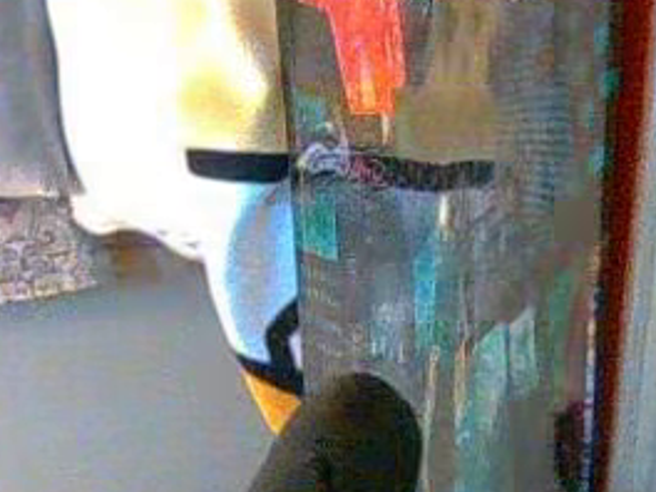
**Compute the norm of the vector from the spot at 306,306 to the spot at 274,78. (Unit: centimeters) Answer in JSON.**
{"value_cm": 5.5}

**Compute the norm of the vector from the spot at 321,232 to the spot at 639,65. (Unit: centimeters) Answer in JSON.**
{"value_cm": 15.1}

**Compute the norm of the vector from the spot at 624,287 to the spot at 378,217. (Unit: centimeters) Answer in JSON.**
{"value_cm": 8.9}

